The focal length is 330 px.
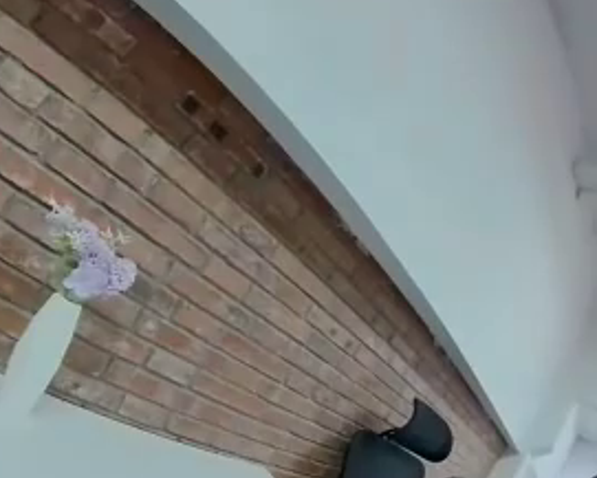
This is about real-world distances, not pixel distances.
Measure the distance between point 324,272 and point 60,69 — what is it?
0.731 meters

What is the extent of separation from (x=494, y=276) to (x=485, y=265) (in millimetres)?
113

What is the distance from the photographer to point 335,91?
2.253 feet

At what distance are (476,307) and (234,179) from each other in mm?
963

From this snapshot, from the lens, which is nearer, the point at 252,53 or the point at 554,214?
the point at 252,53

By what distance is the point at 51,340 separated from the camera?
43.3 cm

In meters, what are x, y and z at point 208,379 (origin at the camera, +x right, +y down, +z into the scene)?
(-0.216, 0.322, 0.714)

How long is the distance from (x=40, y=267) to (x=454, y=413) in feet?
5.920

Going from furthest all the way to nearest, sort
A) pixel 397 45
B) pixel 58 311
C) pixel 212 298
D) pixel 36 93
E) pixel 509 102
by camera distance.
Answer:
pixel 509 102
pixel 397 45
pixel 212 298
pixel 36 93
pixel 58 311

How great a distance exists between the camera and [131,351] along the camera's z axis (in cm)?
61.4

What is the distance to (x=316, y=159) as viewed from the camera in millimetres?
699

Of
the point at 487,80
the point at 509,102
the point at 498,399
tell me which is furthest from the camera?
the point at 498,399

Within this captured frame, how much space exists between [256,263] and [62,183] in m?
0.428

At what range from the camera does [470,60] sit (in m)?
0.969

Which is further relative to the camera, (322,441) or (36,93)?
(322,441)

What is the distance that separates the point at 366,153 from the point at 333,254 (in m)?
0.282

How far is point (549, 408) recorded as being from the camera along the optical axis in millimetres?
2260

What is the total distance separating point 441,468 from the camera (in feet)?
4.944

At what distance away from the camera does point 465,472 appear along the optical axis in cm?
176.5

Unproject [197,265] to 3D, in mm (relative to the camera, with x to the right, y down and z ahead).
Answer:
(-214, 51, 692)

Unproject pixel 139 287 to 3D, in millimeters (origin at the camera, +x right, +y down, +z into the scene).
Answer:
(-316, 85, 626)

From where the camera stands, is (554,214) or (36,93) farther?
(554,214)

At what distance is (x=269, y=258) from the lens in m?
0.791
